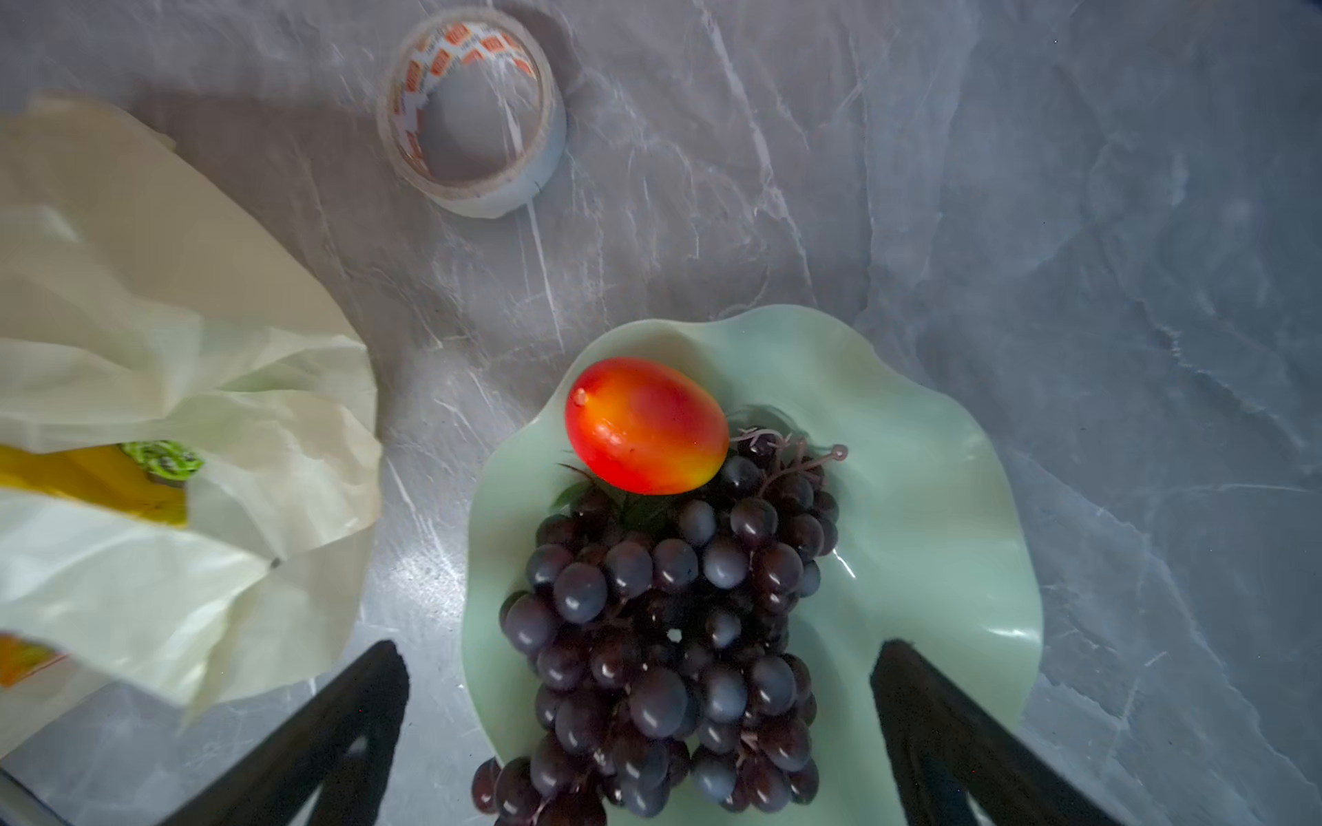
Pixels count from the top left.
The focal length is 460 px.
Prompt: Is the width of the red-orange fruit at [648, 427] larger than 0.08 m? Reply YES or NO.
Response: NO

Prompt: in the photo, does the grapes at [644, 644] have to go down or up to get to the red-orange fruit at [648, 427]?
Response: Up

